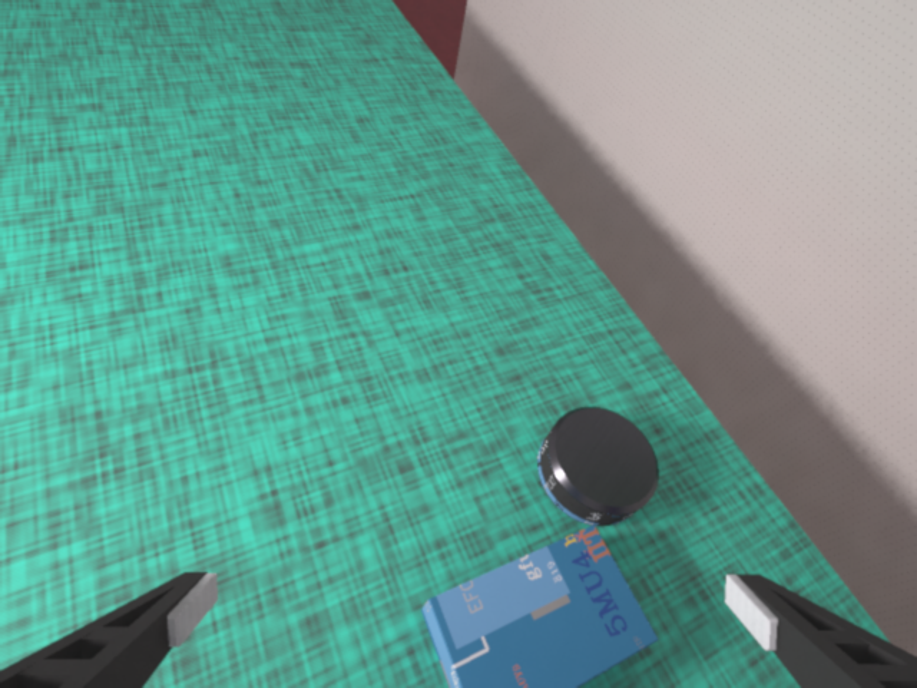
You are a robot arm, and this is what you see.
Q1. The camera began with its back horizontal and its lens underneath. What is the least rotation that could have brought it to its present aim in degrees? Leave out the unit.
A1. 38

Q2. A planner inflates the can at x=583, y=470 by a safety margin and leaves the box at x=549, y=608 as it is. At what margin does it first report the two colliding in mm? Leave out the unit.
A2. 12

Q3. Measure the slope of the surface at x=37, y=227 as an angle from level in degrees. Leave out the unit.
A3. 0

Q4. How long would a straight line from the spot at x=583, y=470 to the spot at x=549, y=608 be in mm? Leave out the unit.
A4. 97

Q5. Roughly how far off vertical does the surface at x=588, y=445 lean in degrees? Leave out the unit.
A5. 90

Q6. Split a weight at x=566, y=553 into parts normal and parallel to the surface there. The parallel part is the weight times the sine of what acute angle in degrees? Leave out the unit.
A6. 0

